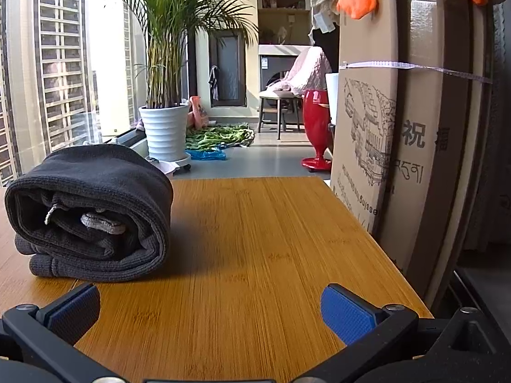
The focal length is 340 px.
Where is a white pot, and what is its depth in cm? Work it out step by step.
Pixel: (164, 125)
Opposite edges: (146, 134), (185, 132)
Apparent size = sqrt((185 - 146)^2 + (134 - 132)^2) = 39 px
Actual size ≈ 24.0 cm
Distance = focal length * actual size / apparent size = 340 * 24.0 / 39 = 209.2 cm
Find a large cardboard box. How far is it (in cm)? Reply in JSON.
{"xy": [433, 5], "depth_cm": 37.9}
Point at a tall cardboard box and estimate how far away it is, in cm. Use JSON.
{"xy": [367, 92], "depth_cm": 55.0}
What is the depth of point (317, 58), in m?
2.786
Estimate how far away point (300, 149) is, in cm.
266.8
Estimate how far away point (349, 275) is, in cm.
24.9
